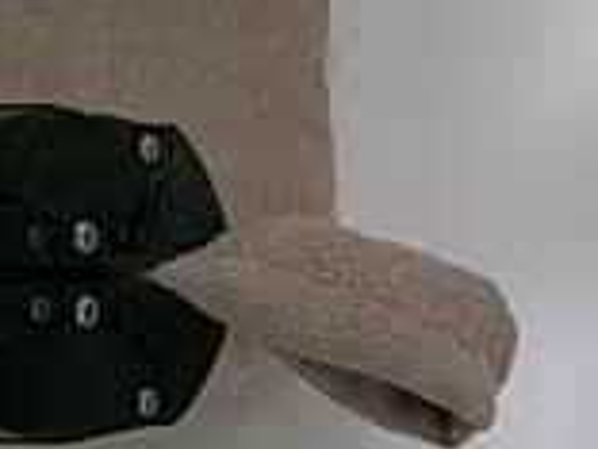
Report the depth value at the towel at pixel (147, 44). 15.8 inches.
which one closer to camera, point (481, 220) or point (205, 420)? Point (205, 420).
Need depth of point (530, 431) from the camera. 15.8 inches.
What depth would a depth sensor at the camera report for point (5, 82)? 14.4 inches.
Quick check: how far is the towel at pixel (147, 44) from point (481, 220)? 7.7 inches.
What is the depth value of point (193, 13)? 16.4 inches.
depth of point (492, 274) 17.7 inches.
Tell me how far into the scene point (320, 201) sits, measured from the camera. 16.0 inches.
